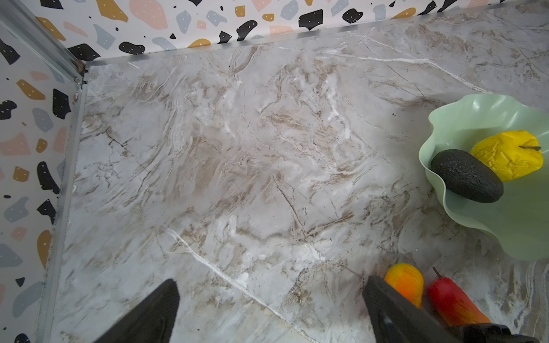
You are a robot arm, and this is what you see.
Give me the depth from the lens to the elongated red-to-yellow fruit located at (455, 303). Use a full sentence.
The picture puts the elongated red-to-yellow fruit located at (455, 303) at a depth of 0.233 m.
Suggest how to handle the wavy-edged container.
Grip the rim gently and keep it level.
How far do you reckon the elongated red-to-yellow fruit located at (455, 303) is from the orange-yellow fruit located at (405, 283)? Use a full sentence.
Going straight from the elongated red-to-yellow fruit located at (455, 303) to the orange-yellow fruit located at (405, 283) covers 0.059 m.
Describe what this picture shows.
A marble-patterned surface with a pale green wavy-edged bowl holding fruit, more fruit near the bottom edge, and dark gripper fingers in the foreground.
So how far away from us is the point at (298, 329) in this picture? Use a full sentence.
The point at (298, 329) lies at roughly 0.252 m from the camera.
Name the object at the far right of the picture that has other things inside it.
A pale green bowl.
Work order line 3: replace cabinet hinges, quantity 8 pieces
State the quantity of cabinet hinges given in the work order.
The work order calls for 8 pieces.
